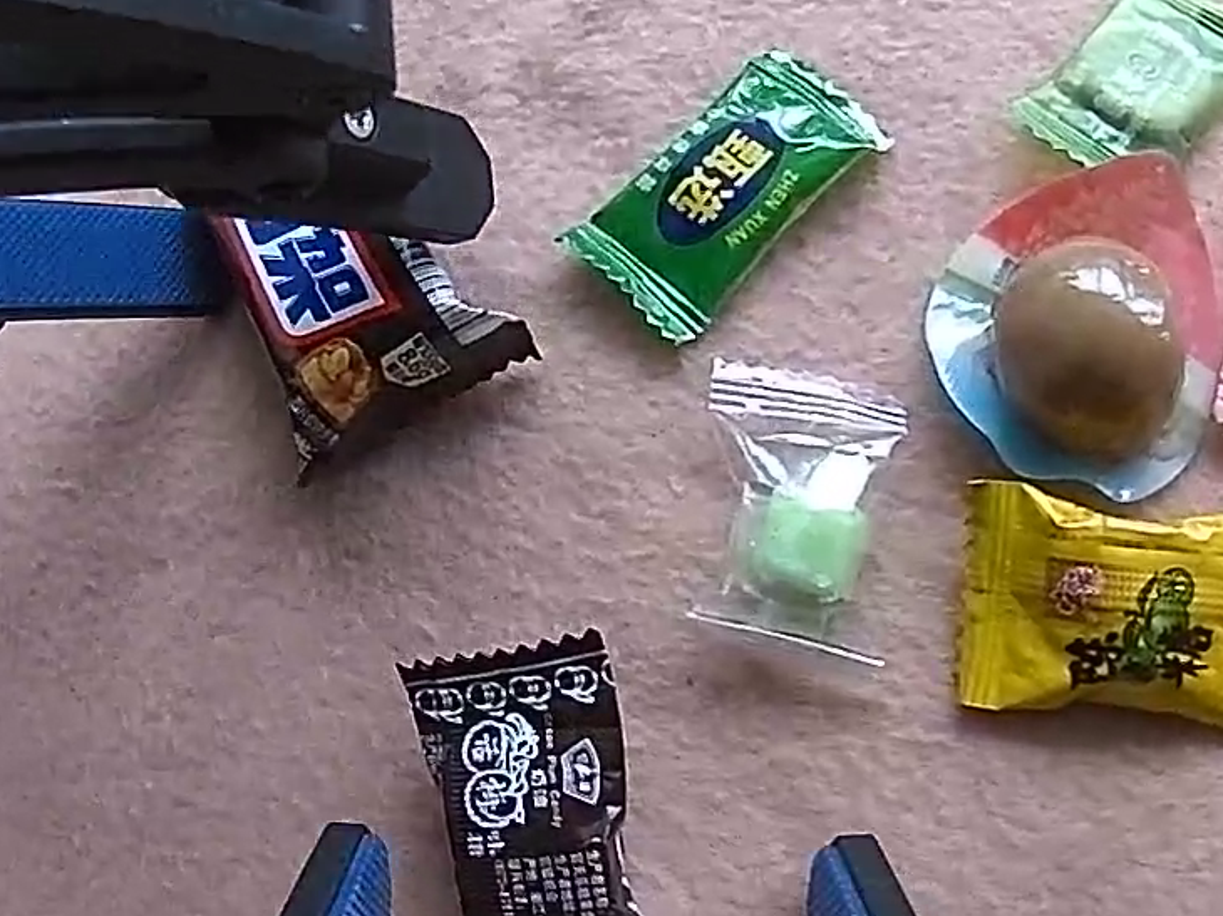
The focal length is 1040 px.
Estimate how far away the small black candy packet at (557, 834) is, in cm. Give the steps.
Physical size ~ 2.2 cm
Opposite edges: (451, 855), (625, 822)
Size in the image = sqrt((625 - 451)**2 + (855 - 822)**2) = 177 px
Distance = focal length * physical size / size in the image = 1040 * 2.2 / 177 = 12.9 cm
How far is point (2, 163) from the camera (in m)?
0.071
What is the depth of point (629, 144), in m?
0.145
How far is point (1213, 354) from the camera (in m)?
0.115
